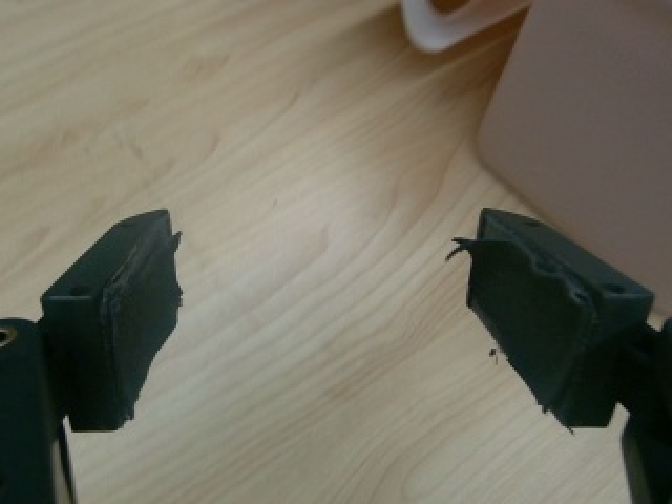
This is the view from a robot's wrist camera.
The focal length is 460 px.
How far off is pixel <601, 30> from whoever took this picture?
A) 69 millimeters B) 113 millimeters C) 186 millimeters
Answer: C
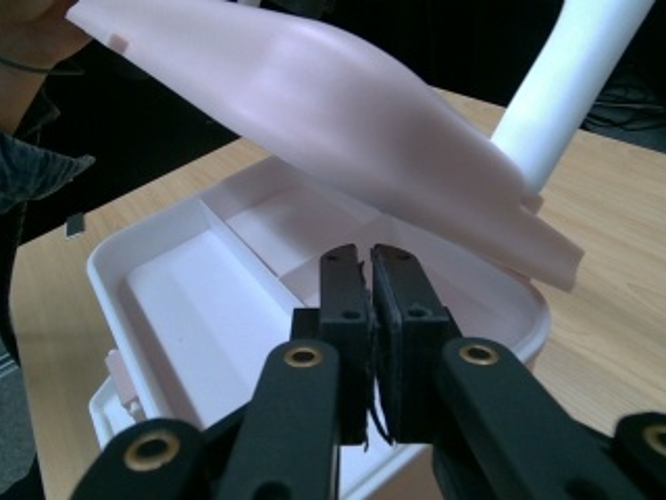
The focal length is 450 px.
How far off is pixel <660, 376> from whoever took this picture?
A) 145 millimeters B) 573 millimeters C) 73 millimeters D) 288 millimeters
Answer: D
